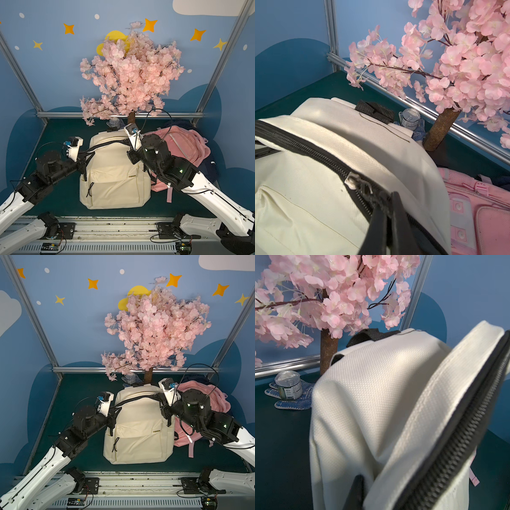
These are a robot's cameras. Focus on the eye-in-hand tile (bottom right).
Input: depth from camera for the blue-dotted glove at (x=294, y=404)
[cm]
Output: Roughly 46.4 cm
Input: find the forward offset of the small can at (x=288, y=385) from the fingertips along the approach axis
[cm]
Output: Roughly 34.2 cm
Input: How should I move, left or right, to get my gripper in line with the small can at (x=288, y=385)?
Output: Left
